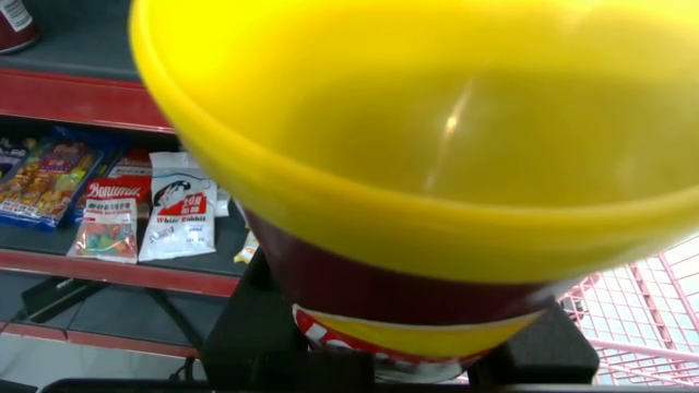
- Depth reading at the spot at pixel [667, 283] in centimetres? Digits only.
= 56.8
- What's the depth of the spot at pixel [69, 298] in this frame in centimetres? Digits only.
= 98.9
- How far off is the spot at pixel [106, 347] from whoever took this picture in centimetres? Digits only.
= 101.4
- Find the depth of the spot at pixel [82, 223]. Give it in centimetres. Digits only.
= 66.9
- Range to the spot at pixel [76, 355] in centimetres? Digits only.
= 101.0
